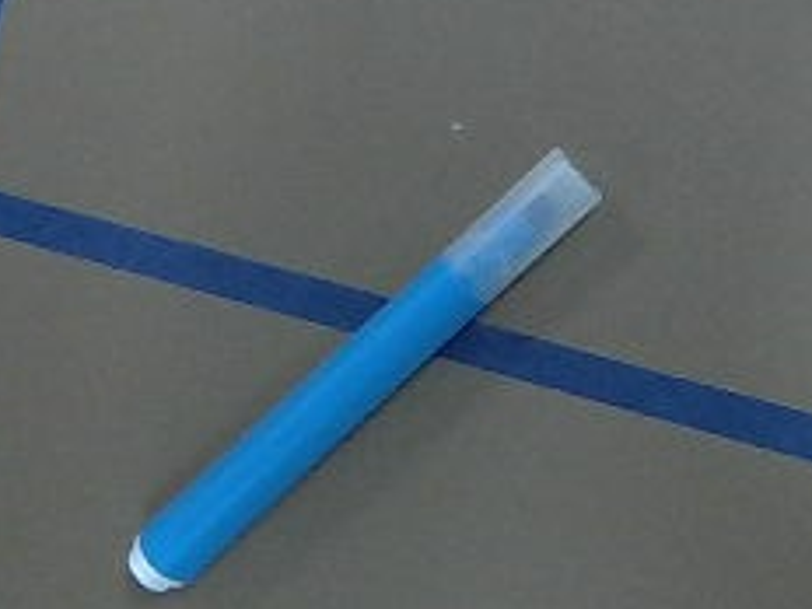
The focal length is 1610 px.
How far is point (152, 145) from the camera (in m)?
0.376
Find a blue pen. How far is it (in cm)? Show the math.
Position in the image: (537, 211)
Edges: (138, 580), (580, 176)
Apparent size = sqrt((580 - 138)**2 + (580 - 176)**2) = 599 px
True size ~ 13.1 cm
Distance from the camera = focal length * true size / apparent size = 1610 * 13.1 / 599 = 35.2 cm
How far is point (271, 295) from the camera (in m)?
0.369
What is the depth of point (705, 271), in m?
0.357
